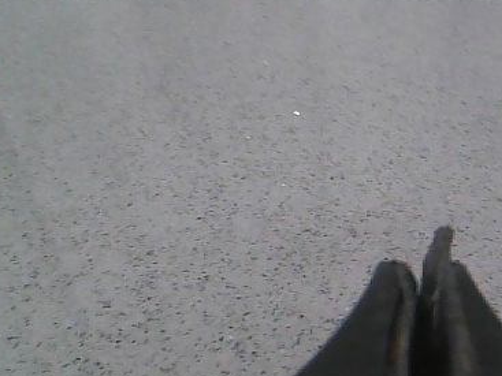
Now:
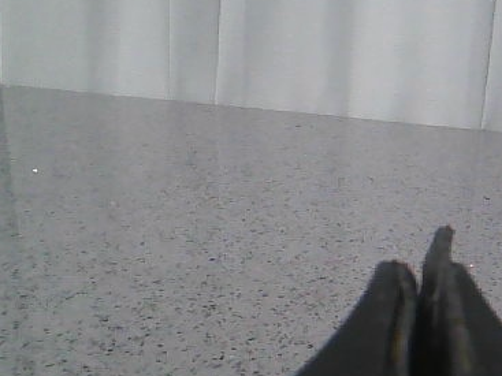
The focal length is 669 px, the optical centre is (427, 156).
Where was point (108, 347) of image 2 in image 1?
[116, 339]
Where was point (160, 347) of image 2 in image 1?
[163, 333]
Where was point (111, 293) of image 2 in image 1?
[109, 272]
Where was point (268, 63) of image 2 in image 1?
out of view
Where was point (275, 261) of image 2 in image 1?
[260, 213]
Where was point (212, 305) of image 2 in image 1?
[206, 276]
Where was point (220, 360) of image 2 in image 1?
[220, 342]
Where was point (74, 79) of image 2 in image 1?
out of view
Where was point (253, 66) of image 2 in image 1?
out of view
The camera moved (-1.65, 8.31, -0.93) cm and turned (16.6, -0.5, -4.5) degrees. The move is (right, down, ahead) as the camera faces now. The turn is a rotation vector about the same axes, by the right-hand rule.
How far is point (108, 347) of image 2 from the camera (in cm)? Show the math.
Match in image 1: (116, 339)
Lens distortion: small
With the camera's turn undone = (116, 339) rotated by (-16.6, 0.5, 4.5) degrees = (60, 541)
Disparity in y = 541 - 347 = 194 px
Pixels from centre = 541 - 156 = 385 px
Depth = (focal length × move down - pixels from centre × move ahead) / disparity = (669 × 8.31 - 385 × (-0.93)) / 194 = (5559.39 - (-358.05)) / 194 = 5917.44 / 194 = 30.5 cm
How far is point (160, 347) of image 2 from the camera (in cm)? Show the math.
Match in image 1: (163, 333)
Lens distortion: small
With the camera's turn undone = (163, 333) rotated by (-16.6, 0.5, 4.5) degrees = (114, 538)
Disparity in y = 538 - 347 = 191 px
Pixels from centre = 538 - 156 = 382 px
Depth = (focal length × move down - pixels from centre × move ahead) / disparity = (669 × 8.31 - 382 × (-0.93)) / 191 = (5559.39 - (-355.26)) / 191 = 5914.65 / 191 = 31.0 cm
